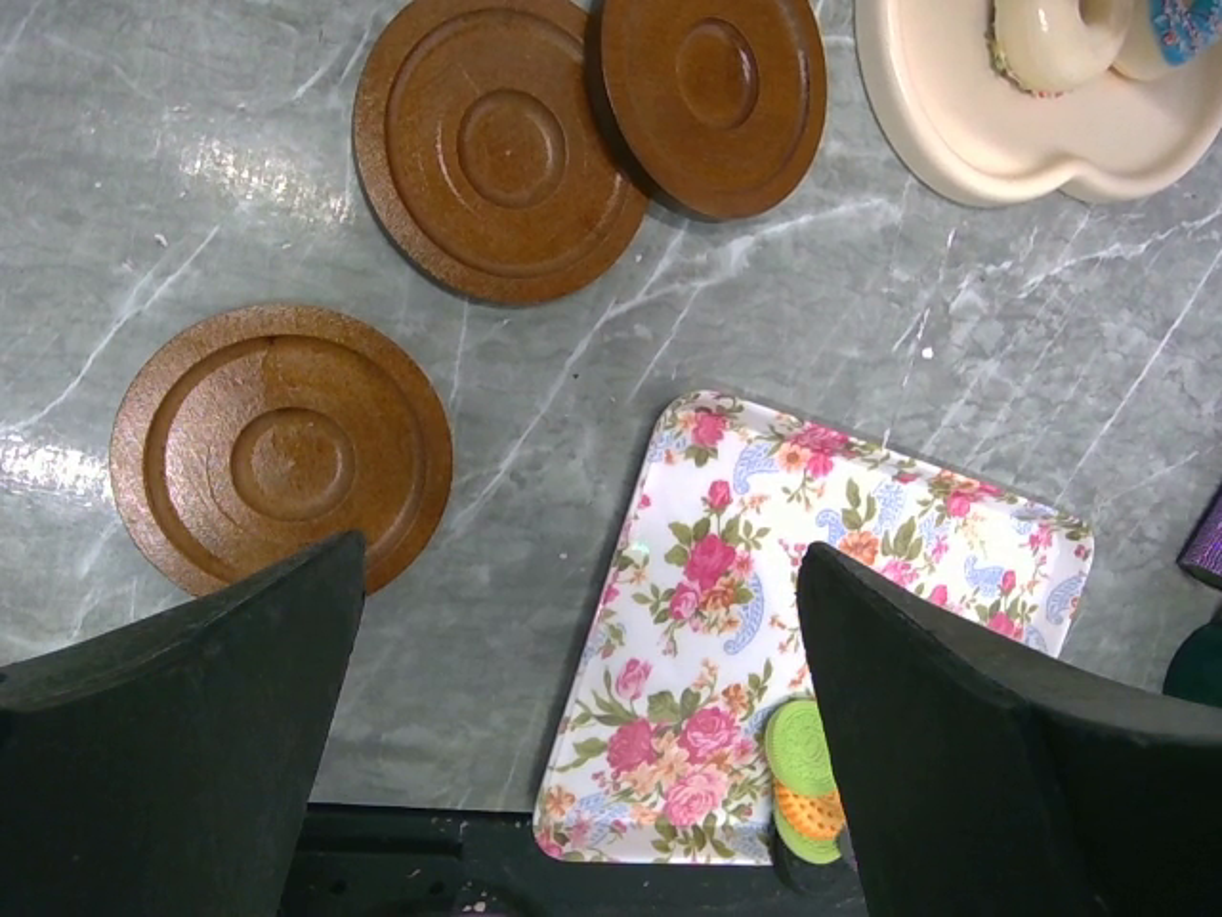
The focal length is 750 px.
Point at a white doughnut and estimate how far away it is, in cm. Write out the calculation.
Location: (1054, 42)
Edge pixels: (999, 46), (1121, 46)
Span in pixels = 1121 − 999 = 122 px
Actual span ≈ 5.8 cm
Distance from the camera = focal length × actual span ÷ span in pixels = 750 × 5.8 ÷ 122 = 35.7 cm
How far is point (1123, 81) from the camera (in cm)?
38.2
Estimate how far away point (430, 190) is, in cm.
25.8
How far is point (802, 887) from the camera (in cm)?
36.7
